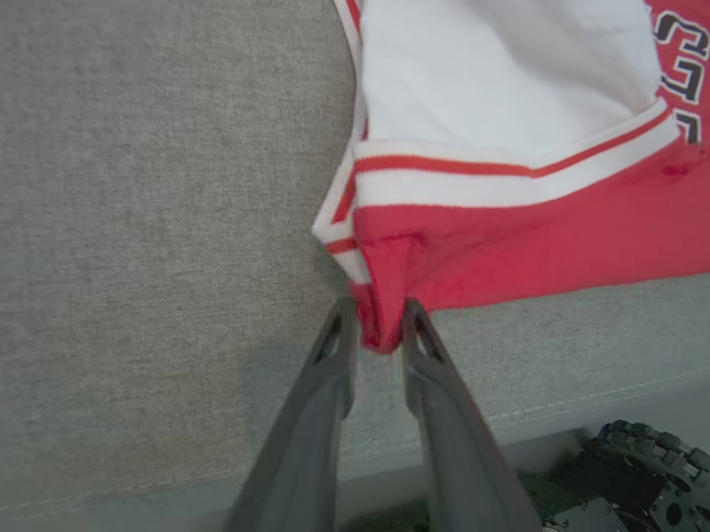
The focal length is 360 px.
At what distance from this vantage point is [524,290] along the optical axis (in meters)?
0.144

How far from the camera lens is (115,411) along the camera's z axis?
120 millimetres

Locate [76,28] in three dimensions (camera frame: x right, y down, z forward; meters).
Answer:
(-0.092, -0.079, 0.122)

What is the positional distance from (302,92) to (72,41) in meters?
0.075

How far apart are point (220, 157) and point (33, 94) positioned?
0.196 ft

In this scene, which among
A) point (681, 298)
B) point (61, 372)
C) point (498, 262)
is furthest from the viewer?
point (681, 298)

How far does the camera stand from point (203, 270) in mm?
125

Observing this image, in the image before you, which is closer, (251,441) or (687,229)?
(251,441)

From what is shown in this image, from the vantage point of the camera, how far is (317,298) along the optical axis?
132mm

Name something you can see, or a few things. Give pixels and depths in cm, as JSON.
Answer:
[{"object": "knobby wheel", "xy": [662, 468], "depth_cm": 37.8}]

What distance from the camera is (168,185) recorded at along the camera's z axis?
0.405 feet

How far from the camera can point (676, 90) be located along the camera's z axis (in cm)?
16.6

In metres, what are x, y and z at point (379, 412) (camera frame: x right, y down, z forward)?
(0.009, 0.057, 0.141)

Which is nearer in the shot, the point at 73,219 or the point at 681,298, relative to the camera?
the point at 73,219

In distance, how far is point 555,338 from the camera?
15.6 cm

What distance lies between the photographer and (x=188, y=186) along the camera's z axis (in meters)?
0.125

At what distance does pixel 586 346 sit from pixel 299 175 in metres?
0.146

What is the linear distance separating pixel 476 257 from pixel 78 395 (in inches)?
5.50
